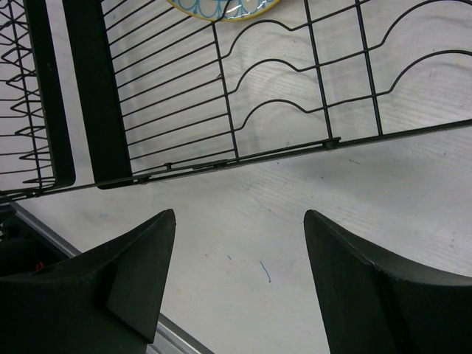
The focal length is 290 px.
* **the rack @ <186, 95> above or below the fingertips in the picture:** above
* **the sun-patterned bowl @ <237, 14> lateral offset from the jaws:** 0.4 centimeters to the left
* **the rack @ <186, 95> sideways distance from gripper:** 6.1 centimeters to the left
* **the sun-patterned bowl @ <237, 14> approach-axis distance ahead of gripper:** 21.3 centimeters
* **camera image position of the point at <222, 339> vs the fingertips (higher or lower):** lower
